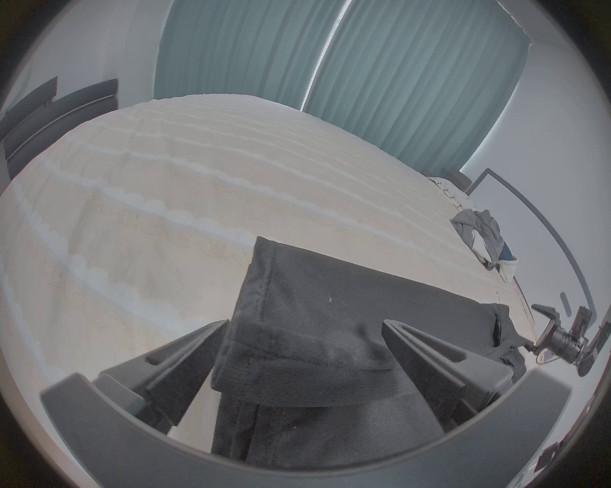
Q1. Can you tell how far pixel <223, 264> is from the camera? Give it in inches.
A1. 4.4 in.

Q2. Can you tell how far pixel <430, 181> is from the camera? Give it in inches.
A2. 42.9 in.

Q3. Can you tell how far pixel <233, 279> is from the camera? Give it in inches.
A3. 4.2 in.

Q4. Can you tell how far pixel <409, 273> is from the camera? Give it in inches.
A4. 7.3 in.

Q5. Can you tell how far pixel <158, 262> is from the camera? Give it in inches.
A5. 3.6 in.

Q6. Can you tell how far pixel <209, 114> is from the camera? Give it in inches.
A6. 12.7 in.

